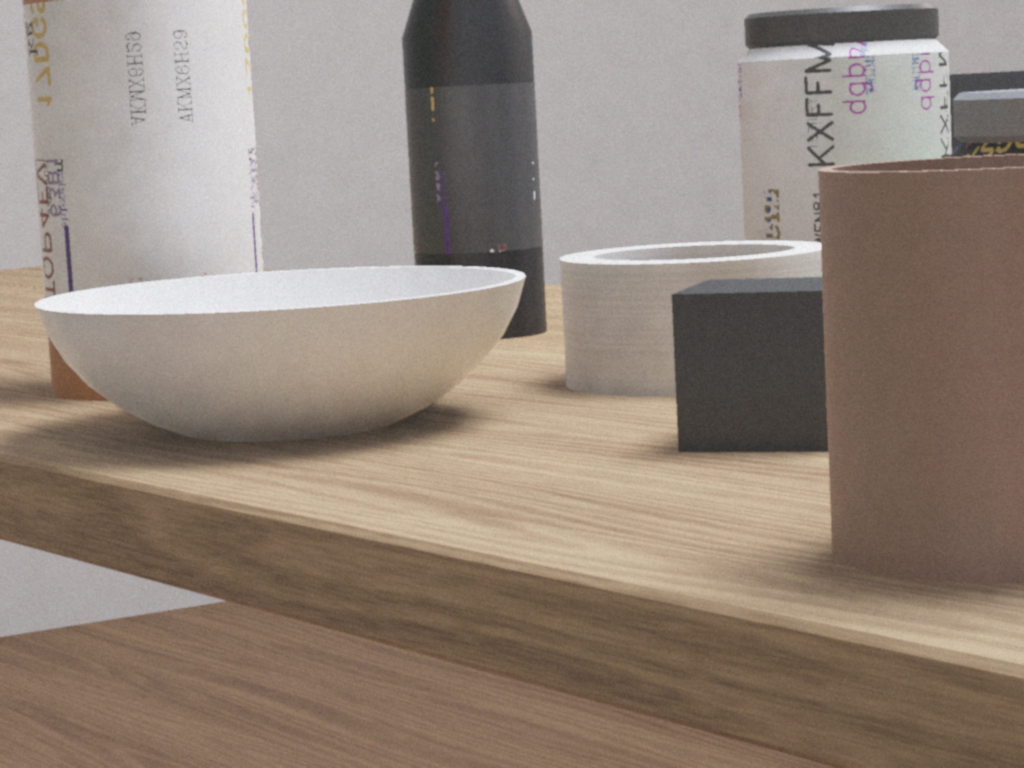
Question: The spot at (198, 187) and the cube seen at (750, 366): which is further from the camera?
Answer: spot at (198, 187)

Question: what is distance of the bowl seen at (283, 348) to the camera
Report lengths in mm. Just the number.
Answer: 751

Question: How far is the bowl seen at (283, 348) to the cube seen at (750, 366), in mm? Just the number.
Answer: 148

